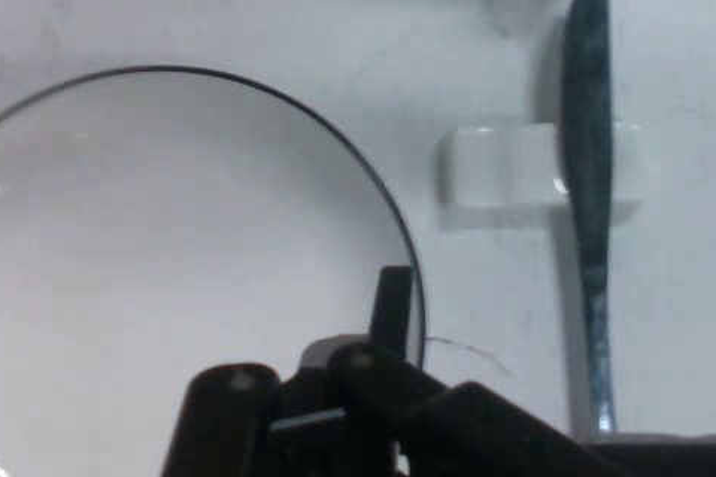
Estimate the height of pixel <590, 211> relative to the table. 1.8 cm
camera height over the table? 33.0 cm
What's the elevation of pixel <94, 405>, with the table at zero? 0.0 cm
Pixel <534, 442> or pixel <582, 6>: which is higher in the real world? pixel <534, 442>
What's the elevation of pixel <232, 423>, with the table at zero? 21.3 cm
